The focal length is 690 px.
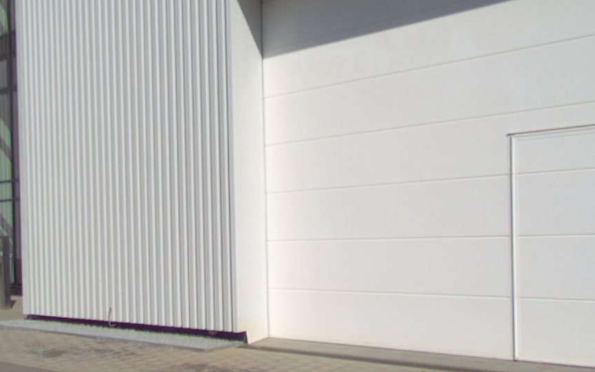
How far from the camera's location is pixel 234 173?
28.2 ft

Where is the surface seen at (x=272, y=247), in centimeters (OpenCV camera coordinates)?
(-34, 78, 901)

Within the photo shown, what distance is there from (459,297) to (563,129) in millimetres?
1934

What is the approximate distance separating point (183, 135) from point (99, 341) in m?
2.93

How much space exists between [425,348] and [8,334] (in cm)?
617

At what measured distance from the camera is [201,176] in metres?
8.86

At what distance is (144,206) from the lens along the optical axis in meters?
9.41

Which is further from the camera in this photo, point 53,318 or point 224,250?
point 53,318

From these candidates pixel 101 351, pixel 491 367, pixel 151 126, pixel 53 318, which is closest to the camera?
pixel 491 367

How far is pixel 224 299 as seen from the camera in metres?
8.57

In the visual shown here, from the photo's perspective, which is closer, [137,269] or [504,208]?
[504,208]

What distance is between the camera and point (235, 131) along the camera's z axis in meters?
8.62

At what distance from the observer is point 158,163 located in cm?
929

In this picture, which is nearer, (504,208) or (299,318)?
(504,208)

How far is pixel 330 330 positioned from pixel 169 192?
109 inches

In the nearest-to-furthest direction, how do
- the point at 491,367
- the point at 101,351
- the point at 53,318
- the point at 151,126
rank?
the point at 491,367 → the point at 101,351 → the point at 151,126 → the point at 53,318

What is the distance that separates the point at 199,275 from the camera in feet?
28.9

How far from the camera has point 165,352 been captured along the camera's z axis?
8.14 metres

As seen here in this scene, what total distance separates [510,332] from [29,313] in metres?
9.79

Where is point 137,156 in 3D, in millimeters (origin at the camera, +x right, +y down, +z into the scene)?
(-2245, -406, 9550)

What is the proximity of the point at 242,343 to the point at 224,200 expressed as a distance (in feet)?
5.79

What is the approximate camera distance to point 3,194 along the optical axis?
792 inches

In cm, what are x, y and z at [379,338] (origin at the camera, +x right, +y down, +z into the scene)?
(93, 171, 807)
